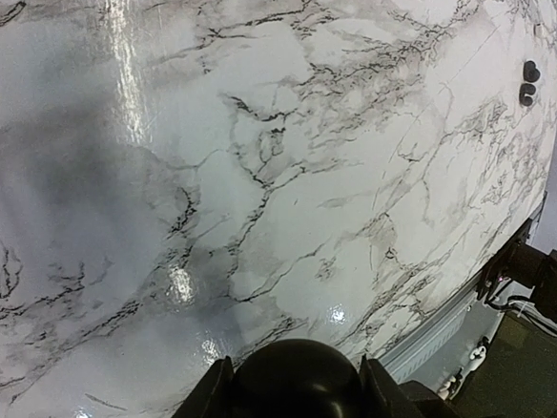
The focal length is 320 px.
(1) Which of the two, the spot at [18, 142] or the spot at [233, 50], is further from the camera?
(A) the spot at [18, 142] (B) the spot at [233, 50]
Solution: (B)
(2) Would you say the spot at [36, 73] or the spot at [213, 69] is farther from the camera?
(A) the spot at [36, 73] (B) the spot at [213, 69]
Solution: (B)
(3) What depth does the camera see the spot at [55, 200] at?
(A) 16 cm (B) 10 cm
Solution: (B)
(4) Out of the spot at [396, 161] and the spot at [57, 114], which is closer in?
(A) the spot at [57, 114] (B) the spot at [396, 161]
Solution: (A)
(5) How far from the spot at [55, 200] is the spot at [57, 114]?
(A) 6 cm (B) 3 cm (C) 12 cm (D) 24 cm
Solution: (B)
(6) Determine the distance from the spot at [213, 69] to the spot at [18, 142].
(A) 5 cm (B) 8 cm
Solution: (B)
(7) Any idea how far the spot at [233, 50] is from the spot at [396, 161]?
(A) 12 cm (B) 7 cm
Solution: (A)
